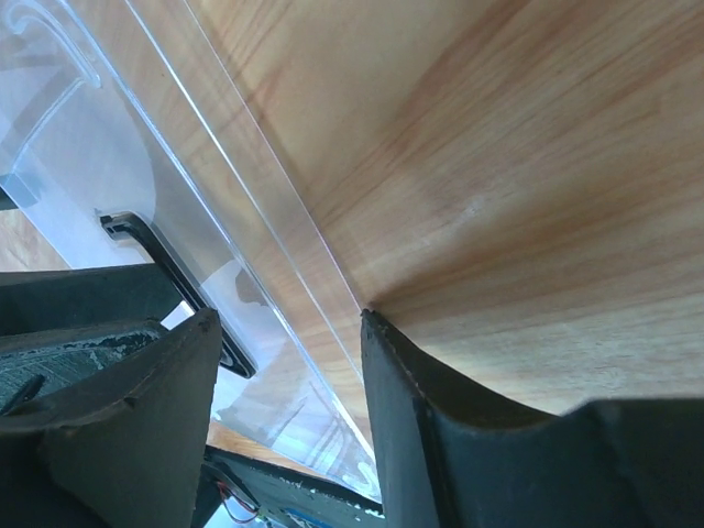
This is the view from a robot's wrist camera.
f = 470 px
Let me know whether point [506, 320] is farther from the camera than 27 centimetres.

No

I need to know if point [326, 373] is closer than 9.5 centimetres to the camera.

No

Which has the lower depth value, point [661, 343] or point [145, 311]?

Point [661, 343]

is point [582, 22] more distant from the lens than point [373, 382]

No

